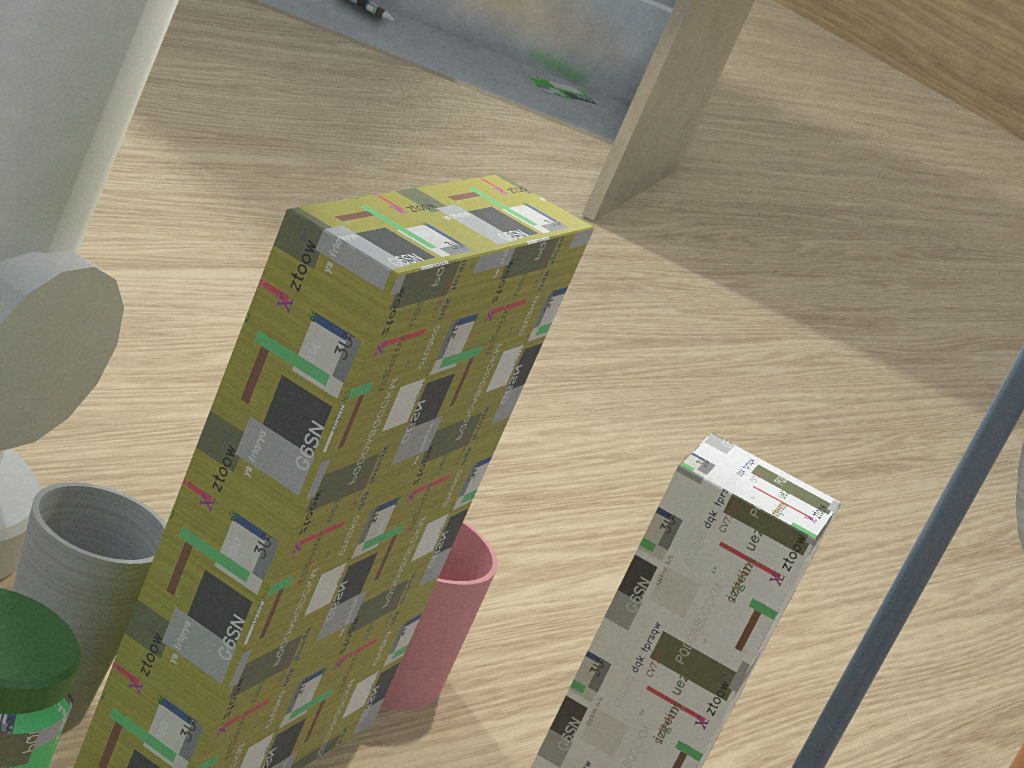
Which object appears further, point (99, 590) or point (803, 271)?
point (803, 271)

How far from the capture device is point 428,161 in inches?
78.66

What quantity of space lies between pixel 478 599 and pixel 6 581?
0.813 feet

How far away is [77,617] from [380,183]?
1.032 m

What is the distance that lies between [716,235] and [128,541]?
4.411 ft

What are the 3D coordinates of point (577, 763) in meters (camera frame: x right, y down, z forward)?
(0.035, 0.202, 1.036)

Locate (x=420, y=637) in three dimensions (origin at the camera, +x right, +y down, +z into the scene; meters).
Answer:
(-0.049, 0.135, 1.035)

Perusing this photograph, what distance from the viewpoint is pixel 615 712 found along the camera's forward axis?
102.2 centimetres

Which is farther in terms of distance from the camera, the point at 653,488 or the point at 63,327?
the point at 653,488

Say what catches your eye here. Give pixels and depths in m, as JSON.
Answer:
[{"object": "box", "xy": [334, 473], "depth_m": 0.809}]

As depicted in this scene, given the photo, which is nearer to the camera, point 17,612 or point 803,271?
point 17,612

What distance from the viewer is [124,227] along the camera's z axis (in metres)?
1.513

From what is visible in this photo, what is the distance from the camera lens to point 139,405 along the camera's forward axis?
1.254 meters

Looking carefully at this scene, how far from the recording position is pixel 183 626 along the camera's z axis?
2.749ft

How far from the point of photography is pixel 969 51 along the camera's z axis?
3728 mm

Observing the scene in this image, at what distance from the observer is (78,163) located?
0.929m

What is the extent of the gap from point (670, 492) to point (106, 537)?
27.9 centimetres

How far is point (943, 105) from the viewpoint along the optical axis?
366.1 centimetres
